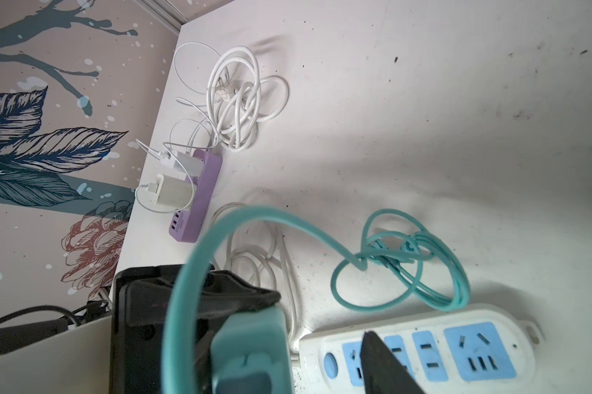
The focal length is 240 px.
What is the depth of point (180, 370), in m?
0.063
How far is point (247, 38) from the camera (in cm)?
45.5
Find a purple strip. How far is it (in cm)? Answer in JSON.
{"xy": [196, 197], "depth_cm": 42.1}
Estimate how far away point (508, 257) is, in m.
0.194
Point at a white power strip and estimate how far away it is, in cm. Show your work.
Position in the image: (426, 351)
Endpoints: (300, 359), (533, 343)
Size in pixels = √((533 − 300)² + (359 − 343)²) = 234 px
Real size ≈ 18.9 cm
Distance = focal length × real size / size in pixels = 240 × 18.9 / 234 = 19.4 cm
